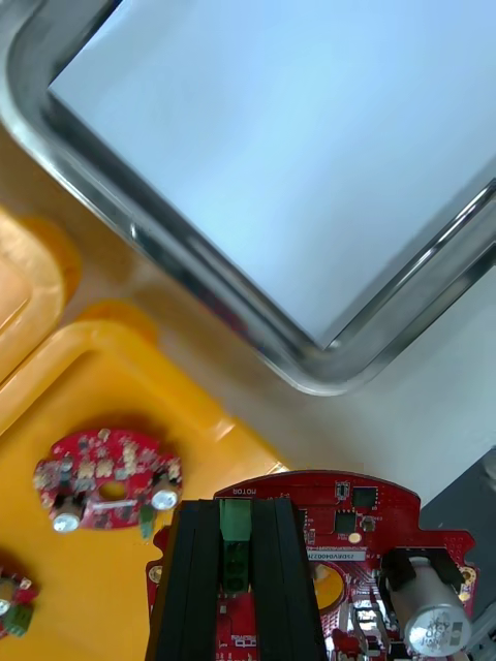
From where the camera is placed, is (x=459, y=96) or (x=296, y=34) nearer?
(x=296, y=34)

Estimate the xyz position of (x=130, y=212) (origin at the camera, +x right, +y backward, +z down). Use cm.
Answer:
(-5.3, -20.0, -5.3)

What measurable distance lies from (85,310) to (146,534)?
0.153 metres

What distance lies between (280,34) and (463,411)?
0.280 metres

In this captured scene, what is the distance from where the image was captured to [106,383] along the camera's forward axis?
0.250m

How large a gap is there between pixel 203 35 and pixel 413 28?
114 millimetres

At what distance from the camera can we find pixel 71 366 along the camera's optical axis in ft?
0.798

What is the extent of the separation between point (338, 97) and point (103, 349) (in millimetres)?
182

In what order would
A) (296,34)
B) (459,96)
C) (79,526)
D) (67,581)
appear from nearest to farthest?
(296,34), (459,96), (79,526), (67,581)

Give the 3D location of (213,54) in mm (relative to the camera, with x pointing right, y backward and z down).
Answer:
(-13, -206, -137)

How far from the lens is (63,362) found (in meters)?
0.176

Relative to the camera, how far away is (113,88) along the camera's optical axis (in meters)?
0.204

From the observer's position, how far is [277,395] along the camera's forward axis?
0.275 metres

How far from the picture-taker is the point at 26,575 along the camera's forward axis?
0.284 metres

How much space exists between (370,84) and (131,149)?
13.5 cm

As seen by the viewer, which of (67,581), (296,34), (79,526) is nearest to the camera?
(296,34)

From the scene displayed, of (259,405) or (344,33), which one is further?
(259,405)

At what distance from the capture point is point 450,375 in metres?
0.292

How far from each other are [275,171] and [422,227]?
99 millimetres

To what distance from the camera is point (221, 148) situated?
0.721ft

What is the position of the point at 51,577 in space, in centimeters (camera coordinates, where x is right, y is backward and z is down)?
(-13.4, -28.8, 18.5)

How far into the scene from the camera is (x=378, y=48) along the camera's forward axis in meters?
0.216

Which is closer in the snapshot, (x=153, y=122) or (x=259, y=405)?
(x=153, y=122)
